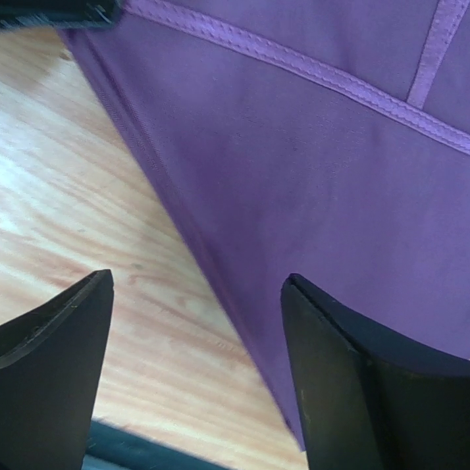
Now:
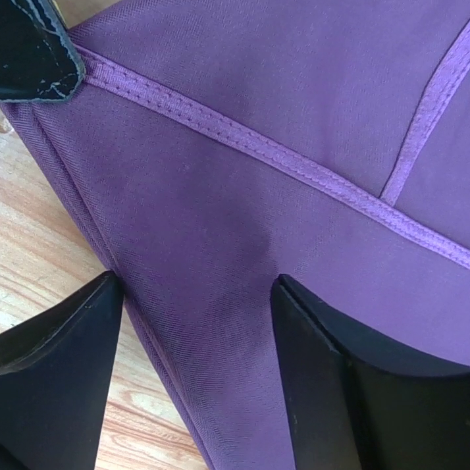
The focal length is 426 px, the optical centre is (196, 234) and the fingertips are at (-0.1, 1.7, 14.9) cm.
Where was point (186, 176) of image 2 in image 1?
[221, 88]
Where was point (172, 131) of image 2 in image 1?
[200, 48]
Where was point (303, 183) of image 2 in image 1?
[329, 90]
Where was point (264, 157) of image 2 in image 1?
[289, 66]
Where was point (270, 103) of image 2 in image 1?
[288, 16]
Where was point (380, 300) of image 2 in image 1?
[417, 205]
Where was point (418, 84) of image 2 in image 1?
out of view
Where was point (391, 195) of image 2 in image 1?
[418, 99]
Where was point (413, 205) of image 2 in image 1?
[442, 107]
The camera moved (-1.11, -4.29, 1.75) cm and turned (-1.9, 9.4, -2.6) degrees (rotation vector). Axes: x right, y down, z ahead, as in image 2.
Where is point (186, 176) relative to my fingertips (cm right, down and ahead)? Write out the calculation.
Same point in image 1: (221, 88)
Lens distortion: small
With the camera's turn undone = (221, 88) rotated by (1.9, -9.4, 2.6) degrees = (158, 71)
Shift in y = 71 − 176 = -105 px
Pixels from centre = 71 − 234 = -163 px
Depth = (focal length × move down − pixels from centre × move ahead) ÷ shift = (426 × (-4.29) − (-163) × 1.75) ÷ (-105) = (-1827.54 − (-285.25)) ÷ (-105) = -1542.29 ÷ (-105) = 14.7 cm
Right of the camera = (x − centre x) × depth ÷ focal length = (186 − 196) × 14.7 ÷ 426 = -0.3 cm
Down from the camera = (y − centre y) × depth ÷ focal length = (176 − 234) × 14.7 ÷ 426 = -2.0 cm
Offset = (right, down, depth) − fingertips = (-0.3, -2.0, 14.7) − (-0.1, 1.7, 14.9) = (-0.2, -3.7, -0.2) cm
Between the fingers? no
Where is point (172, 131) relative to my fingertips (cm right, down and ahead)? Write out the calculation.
Same point in image 1: (200, 48)
Lens distortion: small
With the camera's turn undone = (200, 48) rotated by (1.9, -9.4, 2.6) degrees = (138, 28)
Shift in y = 28 − 131 = -103 px
Pixels from centre = 28 − 234 = -206 px
Depth = (focal length × move down − pixels from centre × move ahead) ÷ shift = (426 × (-4.29) − (-206) × 1.75) ÷ (-103) = (-1827.54 − (-360.5)) ÷ (-103) = -1467.04 ÷ (-103) = 14.2 cm
Right of the camera = (x − centre x) × depth ÷ focal length = (172 − 196) × 14.2 ÷ 426 = -0.8 cm
Down from the camera = (y − centre y) × depth ÷ focal length = (131 − 234) × 14.2 ÷ 426 = -3.4 cm
Offset = (right, down, depth) − fingertips = (-0.8, -3.4, 14.2) − (-0.1, 1.7, 14.9) = (-0.7, -5.1, -0.7) cm
Between the fingers? no
